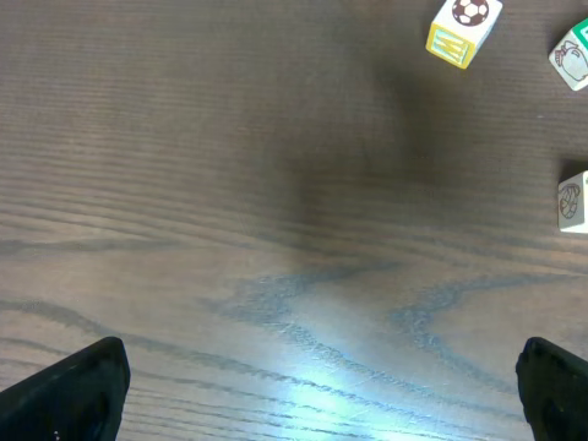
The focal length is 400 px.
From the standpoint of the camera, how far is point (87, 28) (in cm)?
30.7

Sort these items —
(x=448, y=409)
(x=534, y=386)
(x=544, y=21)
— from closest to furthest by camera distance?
1. (x=534, y=386)
2. (x=448, y=409)
3. (x=544, y=21)

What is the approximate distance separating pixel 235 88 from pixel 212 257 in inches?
4.60

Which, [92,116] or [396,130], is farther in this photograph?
[92,116]

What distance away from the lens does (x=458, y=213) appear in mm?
239

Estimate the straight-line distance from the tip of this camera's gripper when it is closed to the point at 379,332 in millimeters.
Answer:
153

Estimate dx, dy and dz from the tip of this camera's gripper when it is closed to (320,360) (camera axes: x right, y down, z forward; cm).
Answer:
(1.1, 5.1, 14.6)

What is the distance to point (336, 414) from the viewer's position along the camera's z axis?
0.772 feet

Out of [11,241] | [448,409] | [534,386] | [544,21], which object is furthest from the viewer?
[11,241]

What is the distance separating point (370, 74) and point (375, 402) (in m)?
0.207

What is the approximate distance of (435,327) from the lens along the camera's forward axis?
9.13 inches

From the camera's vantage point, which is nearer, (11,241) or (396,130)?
(396,130)

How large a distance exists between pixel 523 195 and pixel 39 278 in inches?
12.73

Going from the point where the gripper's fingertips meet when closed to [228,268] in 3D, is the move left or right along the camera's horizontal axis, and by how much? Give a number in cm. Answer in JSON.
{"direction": "left", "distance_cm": 4.7}

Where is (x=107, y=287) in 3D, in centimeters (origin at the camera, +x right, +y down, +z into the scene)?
(-12.4, 4.5, 27.3)

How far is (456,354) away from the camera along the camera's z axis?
0.747ft

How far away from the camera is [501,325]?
22.6 cm

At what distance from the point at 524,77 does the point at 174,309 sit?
26.9 cm

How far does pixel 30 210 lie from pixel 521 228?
0.330 m

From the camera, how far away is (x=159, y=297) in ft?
0.872

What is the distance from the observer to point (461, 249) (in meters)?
0.236

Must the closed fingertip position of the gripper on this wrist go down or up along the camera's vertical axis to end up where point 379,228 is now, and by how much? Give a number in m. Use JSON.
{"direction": "up", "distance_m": 0.029}

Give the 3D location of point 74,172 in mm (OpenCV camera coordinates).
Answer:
(-155, -34, 290)

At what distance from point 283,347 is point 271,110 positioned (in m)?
0.154

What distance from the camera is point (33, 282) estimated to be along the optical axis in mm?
284

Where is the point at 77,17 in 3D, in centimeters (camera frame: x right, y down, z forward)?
(-16.3, -15.4, 31.0)
